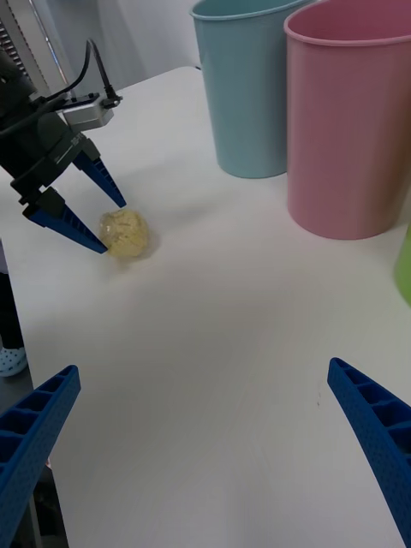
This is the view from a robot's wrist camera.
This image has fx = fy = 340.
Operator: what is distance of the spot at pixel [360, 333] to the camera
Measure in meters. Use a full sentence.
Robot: Measured from the camera, the spot at pixel [360, 333] is 0.334 m away.
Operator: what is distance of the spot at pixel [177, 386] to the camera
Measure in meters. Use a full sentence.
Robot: Measured from the camera, the spot at pixel [177, 386] is 0.328 m away.
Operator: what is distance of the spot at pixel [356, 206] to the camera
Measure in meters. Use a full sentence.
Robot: Measured from the camera, the spot at pixel [356, 206] is 0.383 m away.
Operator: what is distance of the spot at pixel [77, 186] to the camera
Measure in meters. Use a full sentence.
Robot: Measured from the camera, the spot at pixel [77, 186] is 0.594 m away.
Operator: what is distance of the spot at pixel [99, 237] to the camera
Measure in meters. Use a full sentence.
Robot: Measured from the camera, the spot at pixel [99, 237] is 0.446 m away.
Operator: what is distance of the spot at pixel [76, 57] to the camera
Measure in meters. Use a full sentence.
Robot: Measured from the camera, the spot at pixel [76, 57] is 1.416 m away.
